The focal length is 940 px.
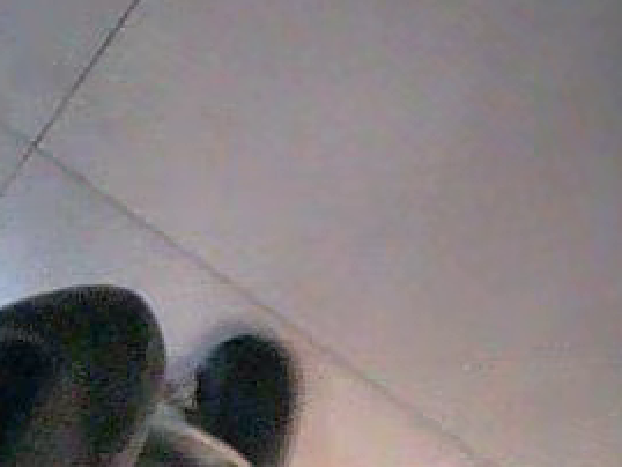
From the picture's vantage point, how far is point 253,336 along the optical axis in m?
0.619

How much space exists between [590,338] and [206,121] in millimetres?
294

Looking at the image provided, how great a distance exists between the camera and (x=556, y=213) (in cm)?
61.8

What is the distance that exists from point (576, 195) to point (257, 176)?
21.3 centimetres

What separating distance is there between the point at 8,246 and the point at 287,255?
0.182 metres

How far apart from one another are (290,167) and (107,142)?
0.395 feet

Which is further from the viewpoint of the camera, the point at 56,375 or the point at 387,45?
the point at 387,45

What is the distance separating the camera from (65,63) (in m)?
0.628

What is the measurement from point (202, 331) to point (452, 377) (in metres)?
0.169

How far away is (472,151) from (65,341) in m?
0.556

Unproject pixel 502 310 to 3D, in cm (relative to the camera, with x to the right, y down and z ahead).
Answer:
(12.9, 5.2, 62.0)

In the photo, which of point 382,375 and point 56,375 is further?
point 382,375

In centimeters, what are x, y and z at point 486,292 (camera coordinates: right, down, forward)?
(11.8, 4.0, 62.0)

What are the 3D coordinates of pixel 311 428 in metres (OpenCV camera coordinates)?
(0.001, 0.131, 0.624)

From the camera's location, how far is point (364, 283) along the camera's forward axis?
620mm

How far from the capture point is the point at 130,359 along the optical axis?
96 mm

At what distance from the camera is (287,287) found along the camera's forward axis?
622 millimetres

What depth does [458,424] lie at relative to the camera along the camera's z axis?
62.1cm

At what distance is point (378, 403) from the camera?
62.3cm

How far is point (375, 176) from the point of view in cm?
61.9
